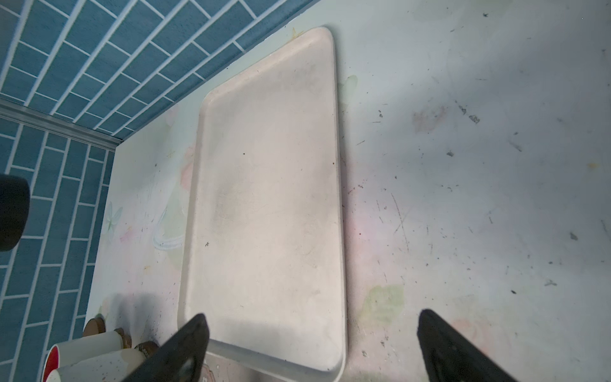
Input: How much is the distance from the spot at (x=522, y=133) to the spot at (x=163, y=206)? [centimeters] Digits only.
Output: 53.2
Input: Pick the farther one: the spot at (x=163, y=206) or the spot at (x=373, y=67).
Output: spot at (x=163, y=206)
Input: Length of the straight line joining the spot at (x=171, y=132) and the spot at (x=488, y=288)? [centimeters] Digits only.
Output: 56.9
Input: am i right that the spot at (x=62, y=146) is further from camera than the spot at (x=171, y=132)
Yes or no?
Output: Yes
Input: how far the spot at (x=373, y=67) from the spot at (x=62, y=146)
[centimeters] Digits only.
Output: 81.2
